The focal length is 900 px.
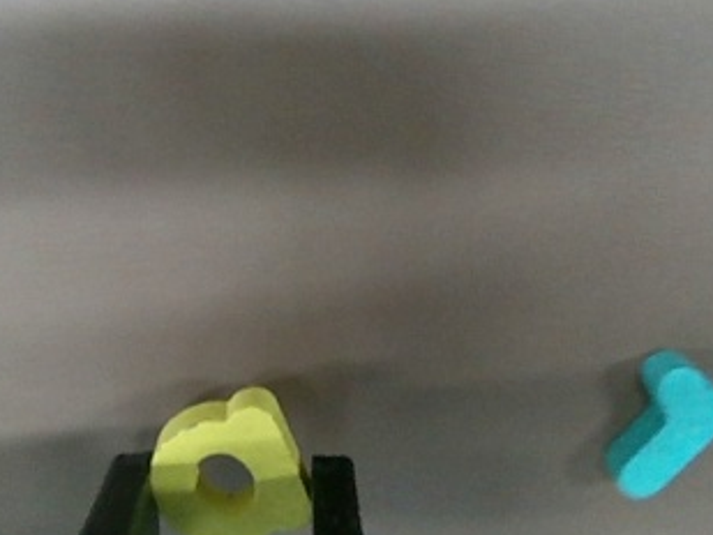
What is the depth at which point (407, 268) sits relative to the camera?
0.16 m

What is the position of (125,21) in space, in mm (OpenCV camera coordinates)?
(-38, -40, 140)

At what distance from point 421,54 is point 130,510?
0.286 ft

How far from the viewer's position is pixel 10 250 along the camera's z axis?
15.2 centimetres

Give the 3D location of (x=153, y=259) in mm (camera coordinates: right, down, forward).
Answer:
(-36, -2, 155)

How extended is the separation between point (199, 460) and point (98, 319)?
31mm

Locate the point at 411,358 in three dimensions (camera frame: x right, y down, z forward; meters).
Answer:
(0.010, 0.016, 0.167)

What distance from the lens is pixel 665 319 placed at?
169mm

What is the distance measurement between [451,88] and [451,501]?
0.262ft

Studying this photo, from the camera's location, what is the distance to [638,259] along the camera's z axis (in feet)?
0.54

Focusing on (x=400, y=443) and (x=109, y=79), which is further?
(x=400, y=443)

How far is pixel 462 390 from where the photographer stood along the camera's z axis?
0.558 ft

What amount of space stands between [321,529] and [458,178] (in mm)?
61

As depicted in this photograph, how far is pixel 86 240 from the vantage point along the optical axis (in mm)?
153

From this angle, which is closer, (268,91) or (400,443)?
(268,91)

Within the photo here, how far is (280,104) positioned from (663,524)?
11.2cm

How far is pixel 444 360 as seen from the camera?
0.17 meters

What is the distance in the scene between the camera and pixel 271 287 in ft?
0.52

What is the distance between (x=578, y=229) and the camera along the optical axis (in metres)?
0.16
